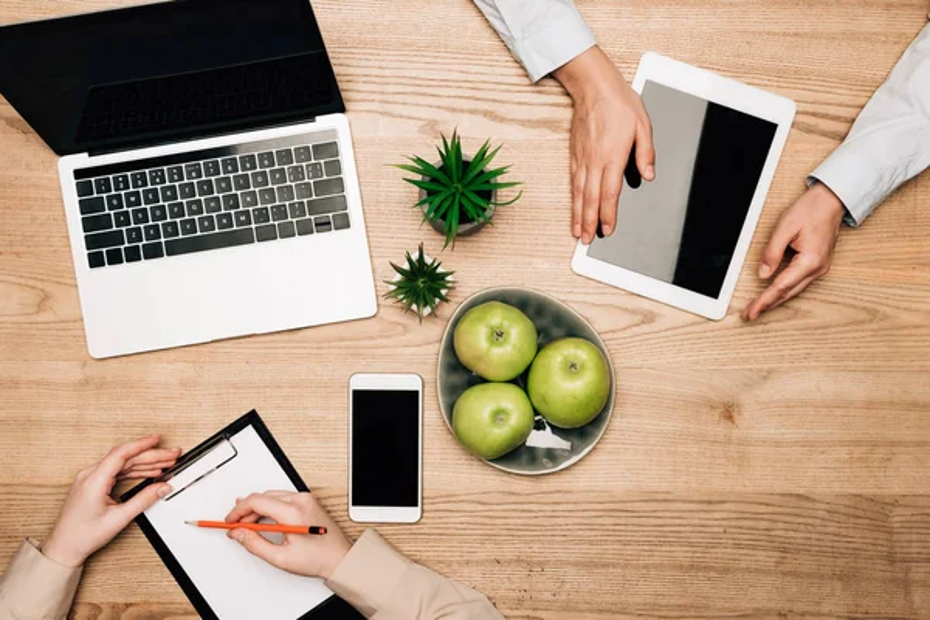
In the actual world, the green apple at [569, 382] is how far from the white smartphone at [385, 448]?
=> 8.3in.
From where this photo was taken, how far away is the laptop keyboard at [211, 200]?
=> 40.5in.
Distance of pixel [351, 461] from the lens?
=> 40.7in.
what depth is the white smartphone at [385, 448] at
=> 40.5in.
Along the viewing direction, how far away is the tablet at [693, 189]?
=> 40.8in.
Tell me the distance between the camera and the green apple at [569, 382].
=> 37.9in.
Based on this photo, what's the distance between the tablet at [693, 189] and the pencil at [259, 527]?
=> 22.3in.
